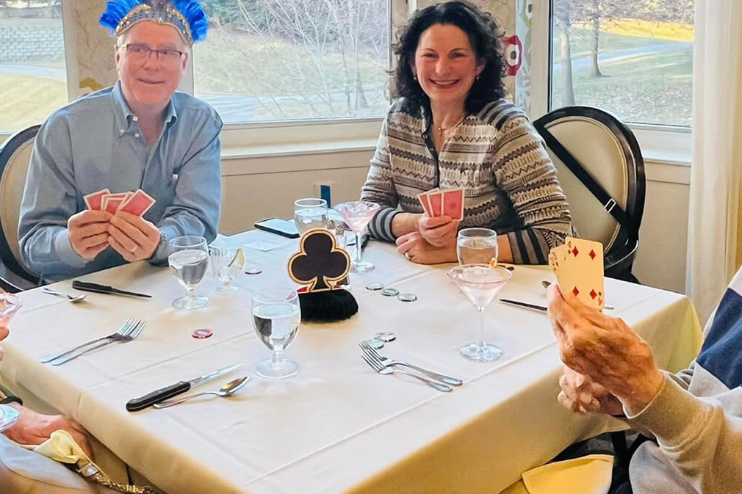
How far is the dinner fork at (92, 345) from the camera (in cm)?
154.7
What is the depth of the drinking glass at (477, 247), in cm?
166.5
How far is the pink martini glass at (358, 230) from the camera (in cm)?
202.1
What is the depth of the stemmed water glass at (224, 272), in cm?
181.3
